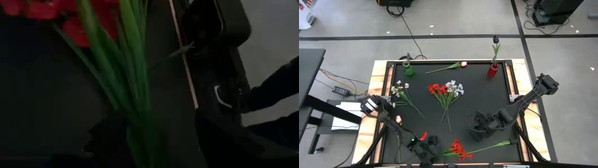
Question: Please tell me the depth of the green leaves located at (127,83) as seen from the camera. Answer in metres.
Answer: 0.126 m

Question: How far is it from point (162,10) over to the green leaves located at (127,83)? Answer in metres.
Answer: 0.090 m

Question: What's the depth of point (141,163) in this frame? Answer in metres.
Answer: 0.117 m

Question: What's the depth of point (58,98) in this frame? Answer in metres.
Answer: 0.127 m

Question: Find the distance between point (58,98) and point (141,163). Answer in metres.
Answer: 0.073 m

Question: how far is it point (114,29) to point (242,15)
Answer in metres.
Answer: 0.096 m

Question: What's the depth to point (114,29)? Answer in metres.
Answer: 0.129 m

